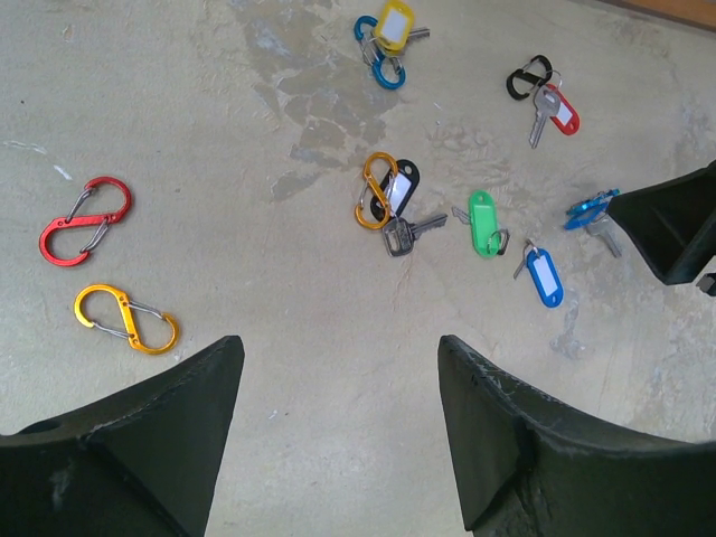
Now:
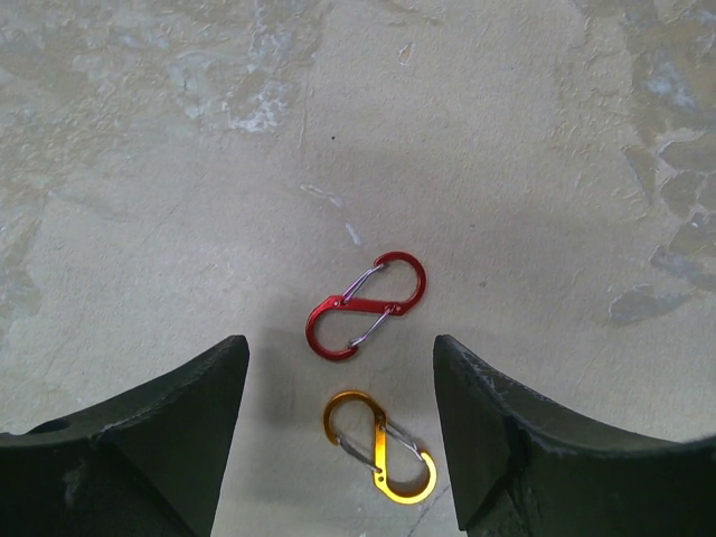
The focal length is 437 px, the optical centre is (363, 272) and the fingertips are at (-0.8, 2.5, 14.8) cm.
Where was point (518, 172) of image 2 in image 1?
[183, 110]
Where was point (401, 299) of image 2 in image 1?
[114, 211]
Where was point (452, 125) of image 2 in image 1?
[123, 83]
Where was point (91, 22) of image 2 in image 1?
out of view
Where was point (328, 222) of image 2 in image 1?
[37, 166]
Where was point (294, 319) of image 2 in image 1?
[29, 245]
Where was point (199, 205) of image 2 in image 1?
out of view
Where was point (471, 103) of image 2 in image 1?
[134, 66]
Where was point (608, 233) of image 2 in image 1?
[257, 142]
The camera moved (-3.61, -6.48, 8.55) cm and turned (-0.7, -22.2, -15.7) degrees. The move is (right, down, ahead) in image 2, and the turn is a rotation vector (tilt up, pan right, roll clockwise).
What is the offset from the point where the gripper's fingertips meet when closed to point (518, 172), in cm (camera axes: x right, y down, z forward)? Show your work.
In image 1: (183, 110)
Lens distortion: small
With the camera's turn undone = (183, 110) rotated by (0.7, 22.2, 15.7) degrees = (407, 96)
Disparity in x = 407 - 518 = -111 px
Pixels from centre = 407 - 363 = 44 px
Depth = (focal length · move right - pixels from centre · move ahead) / disparity = (437 · (-3.61) - 44 · 8.55) / (-111) = (-1577.57 - 376.2) / (-111) = -1953.77 / (-111) = 17.6 cm
Right of the camera = (x - centre x) · depth / focal length = (518 - 363) · 17.6 / 437 = 6.2 cm
Down from the camera = (y - centre y) · depth / focal length = (172 - 272) · 17.6 / 437 = -4.0 cm
From the fingertips = (right, down, depth) - fingertips = (6.2, -4.0, 17.6) - (-0.8, 2.5, 14.8) = (7.0, -6.5, 2.8) cm
Between the fingers? no
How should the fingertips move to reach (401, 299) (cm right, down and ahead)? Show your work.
In image 1: (114, 211)
Lens distortion: small
With the camera's turn undone = (114, 211) rotated by (0.7, 22.2, 15.7) degrees = (326, 177)
Disparity in y = 177 - 299 = -122 px
Pixels from centre = 177 - 272 = -95 px
Depth = (focal length · move down - pixels from centre · move ahead) / disparity = (437 · (-6.48) - (-95) · 8.55) / (-122) = (-2831.76 - (-812.25)) / (-122) = -2019.51 / (-122) = 16.6 cm
Right of the camera = (x - centre x) · depth / focal length = (401 - 363) · 16.6 / 437 = 1.4 cm
Down from the camera = (y - centre y) · depth / focal length = (299 - 272) · 16.6 / 437 = 1.0 cm
From the fingertips = (right, down, depth) - fingertips = (1.4, 1.0, 16.6) - (-0.8, 2.5, 14.8) = (2.2, -1.5, 1.8) cm
Between the fingers? no
